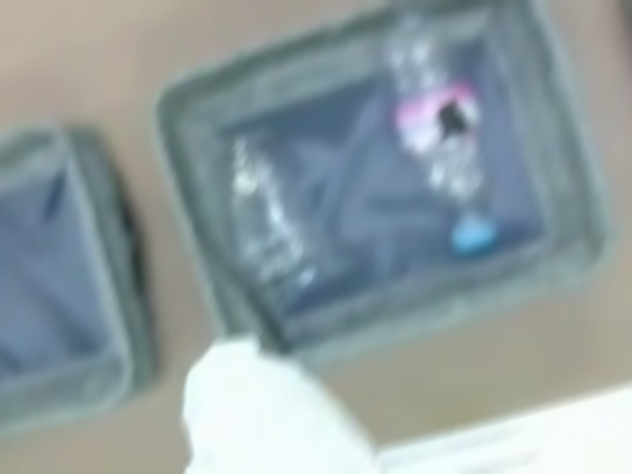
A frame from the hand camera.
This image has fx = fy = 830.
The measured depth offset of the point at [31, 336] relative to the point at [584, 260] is 11.7 centimetres.
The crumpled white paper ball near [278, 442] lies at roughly 12.3 centimetres from the camera.
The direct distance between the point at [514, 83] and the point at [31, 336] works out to 44.7 centimetres.
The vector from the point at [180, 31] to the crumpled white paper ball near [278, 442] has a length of 58.6 centimetres.
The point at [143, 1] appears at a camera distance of 66.7 centimetres.
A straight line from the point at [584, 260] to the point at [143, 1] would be 40.1 centimetres long.
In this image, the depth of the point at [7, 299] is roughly 68.9 centimetres.
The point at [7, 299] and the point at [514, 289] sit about 41.8 centimetres from each other.
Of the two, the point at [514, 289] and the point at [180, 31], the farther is the point at [180, 31].
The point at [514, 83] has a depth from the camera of 62.4 centimetres.
